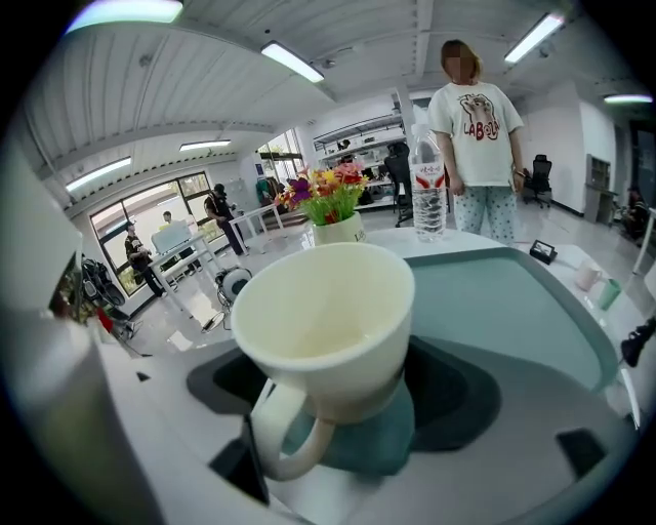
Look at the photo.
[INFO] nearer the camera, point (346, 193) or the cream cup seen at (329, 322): The cream cup seen at (329, 322)
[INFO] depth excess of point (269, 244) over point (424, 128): 284 cm
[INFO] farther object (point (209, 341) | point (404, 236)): Point (209, 341)
